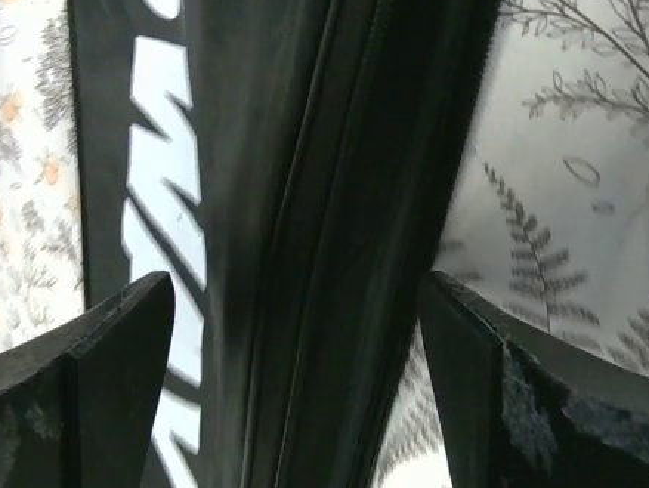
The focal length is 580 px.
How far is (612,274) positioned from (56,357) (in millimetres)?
115

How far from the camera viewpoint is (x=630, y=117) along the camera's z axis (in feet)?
0.407

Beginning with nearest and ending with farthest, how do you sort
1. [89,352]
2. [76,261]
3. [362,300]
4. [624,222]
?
[89,352]
[624,222]
[362,300]
[76,261]

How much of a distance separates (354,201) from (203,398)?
8.3 centimetres

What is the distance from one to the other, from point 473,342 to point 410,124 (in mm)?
60

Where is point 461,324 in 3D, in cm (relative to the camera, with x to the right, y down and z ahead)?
(2.7, 1.6, 11.5)

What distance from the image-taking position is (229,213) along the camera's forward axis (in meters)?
0.158

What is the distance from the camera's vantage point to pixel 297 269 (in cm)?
15.4

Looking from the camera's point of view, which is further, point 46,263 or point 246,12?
point 46,263

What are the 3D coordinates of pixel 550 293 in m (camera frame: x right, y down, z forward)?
(0.054, 0.012, 0.141)

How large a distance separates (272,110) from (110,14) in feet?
0.304

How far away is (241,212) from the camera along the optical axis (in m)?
0.156

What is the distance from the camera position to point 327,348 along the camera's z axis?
0.162 metres

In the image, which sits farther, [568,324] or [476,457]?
[568,324]

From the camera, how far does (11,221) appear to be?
0.299m

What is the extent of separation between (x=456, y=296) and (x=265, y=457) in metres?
0.084

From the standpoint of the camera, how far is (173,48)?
17.2 cm

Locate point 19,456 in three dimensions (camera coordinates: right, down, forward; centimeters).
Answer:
(-3.8, 2.6, 7.1)

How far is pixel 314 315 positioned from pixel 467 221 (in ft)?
0.156

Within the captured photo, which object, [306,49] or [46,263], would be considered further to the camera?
[46,263]

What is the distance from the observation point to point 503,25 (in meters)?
0.135

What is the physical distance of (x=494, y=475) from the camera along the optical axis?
98mm

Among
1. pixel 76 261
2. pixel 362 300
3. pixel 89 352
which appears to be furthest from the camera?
pixel 76 261
